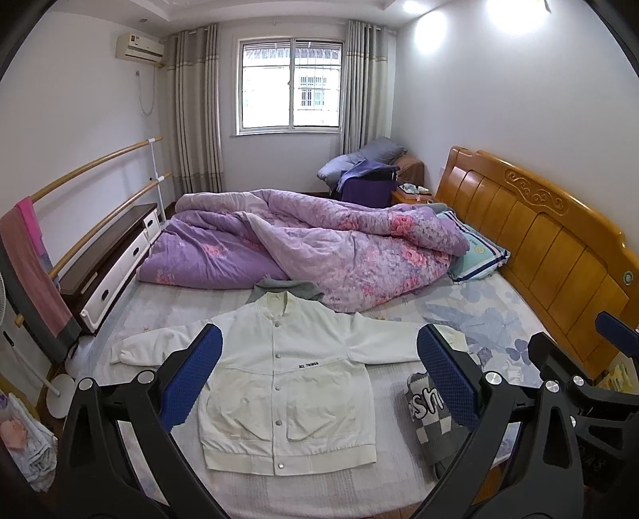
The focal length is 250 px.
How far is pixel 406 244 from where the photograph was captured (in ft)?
3.53

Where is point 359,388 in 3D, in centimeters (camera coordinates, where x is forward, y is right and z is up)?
(66.6, 12.2, -40.6)

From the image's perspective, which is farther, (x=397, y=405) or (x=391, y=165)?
(x=391, y=165)

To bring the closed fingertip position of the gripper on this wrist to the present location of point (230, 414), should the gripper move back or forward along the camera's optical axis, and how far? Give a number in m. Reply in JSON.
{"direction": "forward", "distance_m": 0.418}

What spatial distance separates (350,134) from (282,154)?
3.138ft

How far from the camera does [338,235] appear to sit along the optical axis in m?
1.16

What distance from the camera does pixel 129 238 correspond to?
1.72m

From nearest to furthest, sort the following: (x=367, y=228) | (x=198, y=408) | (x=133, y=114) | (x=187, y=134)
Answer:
1. (x=198, y=408)
2. (x=367, y=228)
3. (x=133, y=114)
4. (x=187, y=134)

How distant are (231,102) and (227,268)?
9.090 ft

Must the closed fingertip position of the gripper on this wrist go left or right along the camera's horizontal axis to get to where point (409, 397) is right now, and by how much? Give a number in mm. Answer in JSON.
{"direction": "right", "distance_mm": 259}

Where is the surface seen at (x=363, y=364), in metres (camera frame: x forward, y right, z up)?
(0.743, 0.145, -0.357)

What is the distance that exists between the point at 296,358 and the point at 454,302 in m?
0.76

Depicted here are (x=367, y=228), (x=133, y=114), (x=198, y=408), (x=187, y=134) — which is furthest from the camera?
(x=187, y=134)

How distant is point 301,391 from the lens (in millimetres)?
650

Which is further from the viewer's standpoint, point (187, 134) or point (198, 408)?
point (187, 134)

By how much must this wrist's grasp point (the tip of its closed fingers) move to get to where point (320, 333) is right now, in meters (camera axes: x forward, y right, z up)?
(0.723, 0.003, -0.244)

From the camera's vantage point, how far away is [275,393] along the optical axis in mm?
635

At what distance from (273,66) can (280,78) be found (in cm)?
22.8

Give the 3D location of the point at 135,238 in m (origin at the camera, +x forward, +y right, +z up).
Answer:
(1.784, -1.694, 0.161)

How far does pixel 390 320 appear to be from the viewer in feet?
3.05

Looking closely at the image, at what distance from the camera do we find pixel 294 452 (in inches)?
18.98

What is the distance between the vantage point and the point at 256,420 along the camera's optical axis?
1.803 feet

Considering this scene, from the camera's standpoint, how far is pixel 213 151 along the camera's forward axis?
2.88m

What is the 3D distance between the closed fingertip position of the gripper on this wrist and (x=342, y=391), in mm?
646

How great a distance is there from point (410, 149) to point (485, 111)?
4.569 ft

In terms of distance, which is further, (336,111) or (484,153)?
(336,111)

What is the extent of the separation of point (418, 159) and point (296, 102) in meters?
1.84
